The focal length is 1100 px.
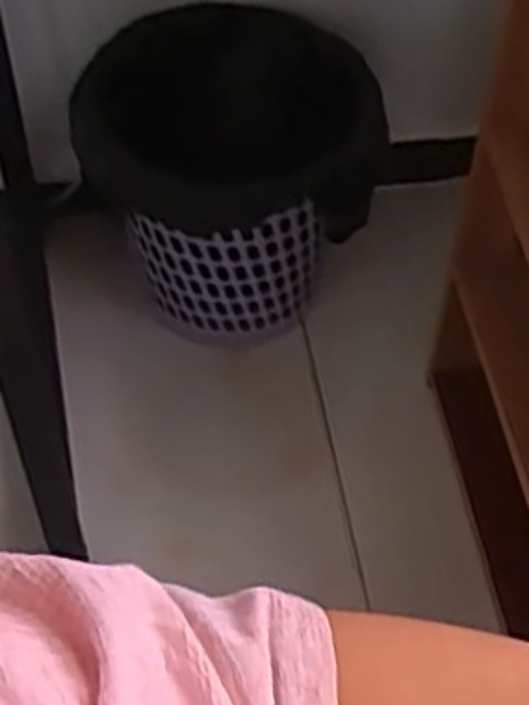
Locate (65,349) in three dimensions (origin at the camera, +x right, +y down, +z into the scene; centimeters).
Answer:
(-21.8, -0.1, 123.8)

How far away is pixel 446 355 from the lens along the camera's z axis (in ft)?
3.75

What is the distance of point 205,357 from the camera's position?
47.34 inches

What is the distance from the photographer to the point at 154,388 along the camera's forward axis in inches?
48.18

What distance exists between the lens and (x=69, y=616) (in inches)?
10.74

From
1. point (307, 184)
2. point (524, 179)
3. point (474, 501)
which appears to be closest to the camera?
point (524, 179)

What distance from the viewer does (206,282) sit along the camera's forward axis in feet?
3.66

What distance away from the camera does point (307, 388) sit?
1.20 metres

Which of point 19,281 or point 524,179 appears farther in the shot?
point 19,281

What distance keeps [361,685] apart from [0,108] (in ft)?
2.83

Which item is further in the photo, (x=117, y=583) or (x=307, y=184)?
(x=307, y=184)

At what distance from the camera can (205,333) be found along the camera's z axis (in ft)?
3.91

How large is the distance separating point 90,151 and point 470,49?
0.46 meters

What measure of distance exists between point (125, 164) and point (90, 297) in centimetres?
20.6

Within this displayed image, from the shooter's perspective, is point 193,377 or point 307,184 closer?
point 307,184

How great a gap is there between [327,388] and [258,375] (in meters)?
0.08

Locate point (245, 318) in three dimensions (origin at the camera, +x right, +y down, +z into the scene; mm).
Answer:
(-19, -35, 1167)

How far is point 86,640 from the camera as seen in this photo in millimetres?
268

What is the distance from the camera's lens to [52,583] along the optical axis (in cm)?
27.7

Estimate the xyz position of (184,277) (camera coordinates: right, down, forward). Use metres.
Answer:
(-0.079, -0.073, 1.118)

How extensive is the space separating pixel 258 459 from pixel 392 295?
23.9 cm

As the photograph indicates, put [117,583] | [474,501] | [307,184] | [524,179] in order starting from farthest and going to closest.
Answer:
[474,501] → [307,184] → [524,179] → [117,583]

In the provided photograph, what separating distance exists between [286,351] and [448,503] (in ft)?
0.79
